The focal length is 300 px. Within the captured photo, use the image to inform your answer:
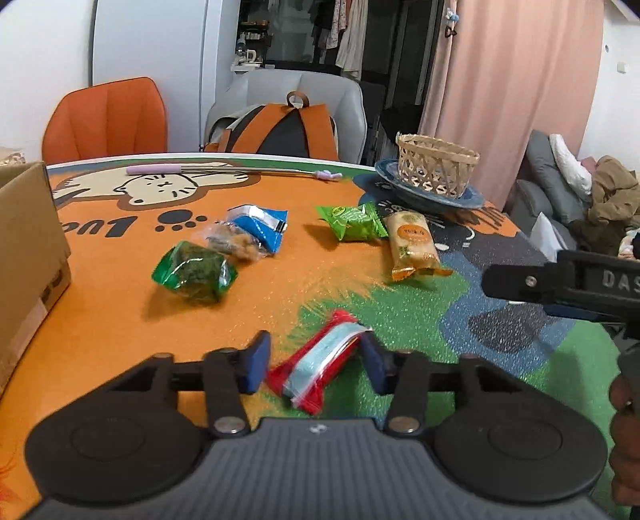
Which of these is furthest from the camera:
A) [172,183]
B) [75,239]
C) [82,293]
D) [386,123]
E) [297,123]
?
[386,123]

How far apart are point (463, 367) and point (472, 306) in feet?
0.53

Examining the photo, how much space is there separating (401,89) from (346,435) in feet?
10.24

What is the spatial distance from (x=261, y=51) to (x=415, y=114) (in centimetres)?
188.1

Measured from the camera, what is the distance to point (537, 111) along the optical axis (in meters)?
1.36

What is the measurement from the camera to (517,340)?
0.20m

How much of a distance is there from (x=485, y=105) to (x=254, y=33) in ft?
7.52

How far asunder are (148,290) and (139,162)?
0.34 meters

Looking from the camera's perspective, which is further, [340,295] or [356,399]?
[340,295]

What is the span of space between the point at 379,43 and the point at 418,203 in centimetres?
313.3

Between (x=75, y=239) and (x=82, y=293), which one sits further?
(x=75, y=239)

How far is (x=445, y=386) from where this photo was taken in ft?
0.30

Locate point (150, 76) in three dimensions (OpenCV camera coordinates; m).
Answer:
(-0.607, -0.689, 0.788)

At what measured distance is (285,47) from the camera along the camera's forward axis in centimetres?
249.4

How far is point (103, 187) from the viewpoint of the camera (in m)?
0.33

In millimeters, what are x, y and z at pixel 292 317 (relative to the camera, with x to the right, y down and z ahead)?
(-17, 33, 193)

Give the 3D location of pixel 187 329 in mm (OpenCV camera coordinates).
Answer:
(-82, 39, 171)

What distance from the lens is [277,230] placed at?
248 mm

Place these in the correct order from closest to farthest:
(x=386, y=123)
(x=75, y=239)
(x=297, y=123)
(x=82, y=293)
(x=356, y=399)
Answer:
1. (x=356, y=399)
2. (x=82, y=293)
3. (x=75, y=239)
4. (x=297, y=123)
5. (x=386, y=123)

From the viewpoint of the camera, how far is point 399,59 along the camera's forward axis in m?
2.46

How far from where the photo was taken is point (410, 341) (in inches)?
7.39

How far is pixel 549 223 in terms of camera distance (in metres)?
1.11

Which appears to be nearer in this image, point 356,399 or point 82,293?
point 356,399
